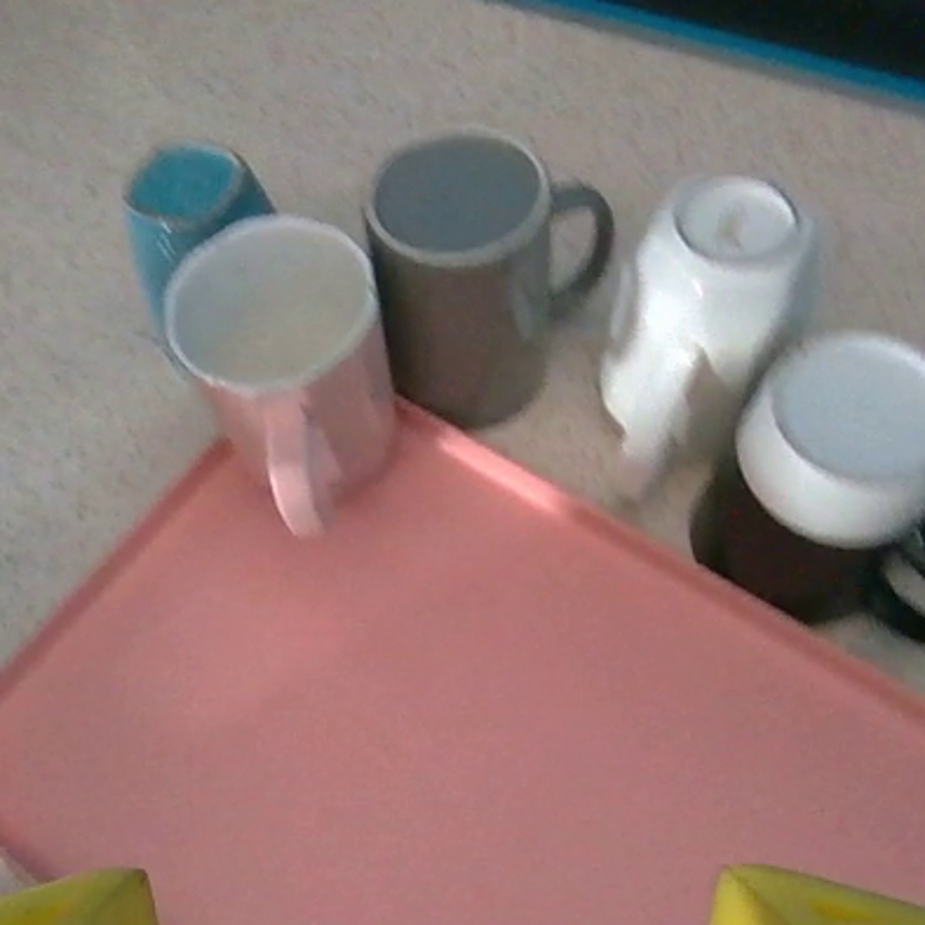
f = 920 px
Which side edge of the frame is the dark mug @ (836,470) farthest from: left or right?
=> left
Sweeping your eyes across this photo in one direction, from which side, left or right, should you start so that the grey mug @ (473,247) is seen before the pale pink mug @ (278,341)?
=> right
If the white mug @ (707,292) were moved halfway toward the pale pink mug @ (278,341), would it then be left of the pale pink mug @ (278,341) in the camera's view?
=> no
Copying the photo's arrangement of the small blue mug @ (191,210) and the dark mug @ (836,470) onto a shelf, which side would the small blue mug @ (191,210) occupy, right or left?
=> left
If a hand at the photo's centre retreats from the white mug @ (707,292), does it go left or right?
=> left
If the grey mug @ (473,247) and the small blue mug @ (191,210) swapped places, which way would the small blue mug @ (191,210) have to move across the image, right or left?
=> right
